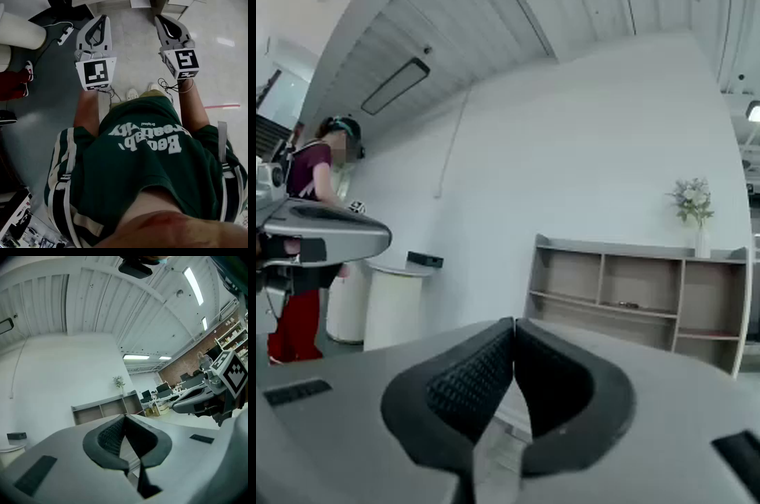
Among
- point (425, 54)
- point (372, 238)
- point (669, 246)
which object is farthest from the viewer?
point (425, 54)

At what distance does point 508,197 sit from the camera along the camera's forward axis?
1.42 m

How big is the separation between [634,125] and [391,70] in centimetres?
275.5

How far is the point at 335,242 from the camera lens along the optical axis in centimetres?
14.1

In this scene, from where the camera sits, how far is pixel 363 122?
288.6cm

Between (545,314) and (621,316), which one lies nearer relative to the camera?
(621,316)

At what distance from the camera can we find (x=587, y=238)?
1.09 metres

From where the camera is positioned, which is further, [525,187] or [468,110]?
[468,110]

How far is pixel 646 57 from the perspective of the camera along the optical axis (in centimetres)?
94.0

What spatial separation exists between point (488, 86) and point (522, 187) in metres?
1.40

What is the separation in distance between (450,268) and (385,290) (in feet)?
1.74

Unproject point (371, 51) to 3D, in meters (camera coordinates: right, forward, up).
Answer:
(-1.628, 1.466, 2.216)

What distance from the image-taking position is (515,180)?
140.0 cm

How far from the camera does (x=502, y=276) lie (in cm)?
135.4

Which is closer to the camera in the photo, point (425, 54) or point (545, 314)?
point (545, 314)

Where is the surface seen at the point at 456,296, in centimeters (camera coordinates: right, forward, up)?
(-37.7, 154.1, -33.3)

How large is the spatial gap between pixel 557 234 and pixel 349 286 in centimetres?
178.2

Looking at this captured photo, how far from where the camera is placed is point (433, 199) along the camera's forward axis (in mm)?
1888

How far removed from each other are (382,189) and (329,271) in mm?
3041

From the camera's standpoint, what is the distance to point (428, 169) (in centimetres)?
202.6

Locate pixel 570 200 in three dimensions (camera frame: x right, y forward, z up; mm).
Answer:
(369, 1170, 295)

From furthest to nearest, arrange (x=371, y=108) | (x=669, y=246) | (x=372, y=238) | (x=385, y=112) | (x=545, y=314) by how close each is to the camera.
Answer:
(x=385, y=112), (x=371, y=108), (x=545, y=314), (x=669, y=246), (x=372, y=238)

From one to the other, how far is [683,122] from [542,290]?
1.29 m
